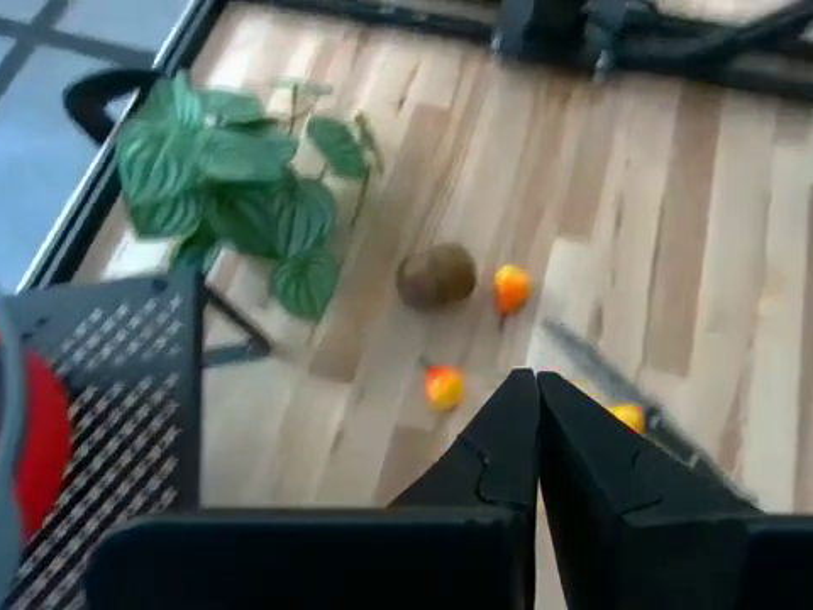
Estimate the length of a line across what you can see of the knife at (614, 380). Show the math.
Real size ≈ 18.1 cm
Edges: (551, 319), (719, 484)
Size in the image = sqrt((719 - 551)^2 + (484 - 319)^2) = 235 px
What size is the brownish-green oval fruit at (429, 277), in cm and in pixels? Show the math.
Real size ≈ 6.4 cm
Edges: (399, 288), (475, 263)
Size in the image = sqrt((475 - 399)^2 + (288 - 263)^2) = 80 px
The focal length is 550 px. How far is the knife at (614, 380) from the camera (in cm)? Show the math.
Distance = focal length * real size / size in the image = 550 * 18.1 / 235 = 42.4 cm
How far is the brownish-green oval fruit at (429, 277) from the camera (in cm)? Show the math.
Distance = focal length * real size / size in the image = 550 * 6.4 / 80 = 44.0 cm
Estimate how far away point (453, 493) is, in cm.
6.2
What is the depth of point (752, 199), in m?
0.509
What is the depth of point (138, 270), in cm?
48.7
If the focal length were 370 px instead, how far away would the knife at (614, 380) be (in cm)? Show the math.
Distance = focal length * real size / size in the image = 370 * 18.1 / 235 = 28.5 cm
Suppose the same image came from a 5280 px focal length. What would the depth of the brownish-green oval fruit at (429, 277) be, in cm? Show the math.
Distance = focal length * real size / size in the image = 5280 * 6.4 / 80 = 422.4 cm
